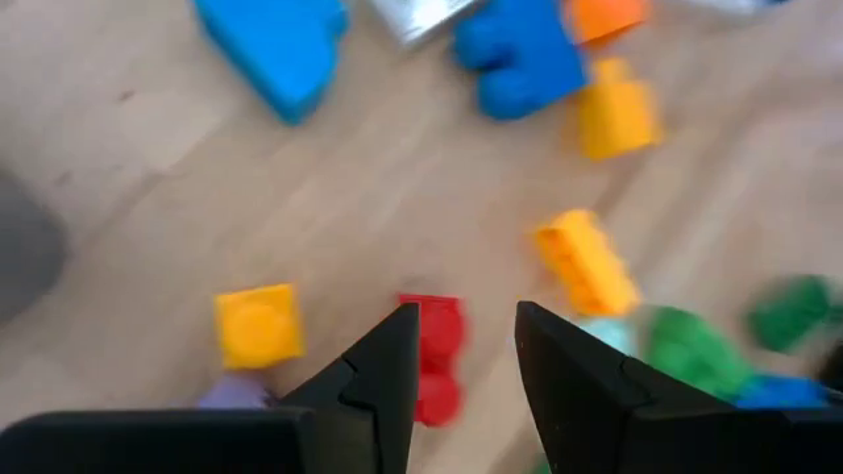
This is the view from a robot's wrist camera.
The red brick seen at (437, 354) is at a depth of 202 mm.
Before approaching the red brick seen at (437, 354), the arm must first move 4 mm to the left and 64 mm down.
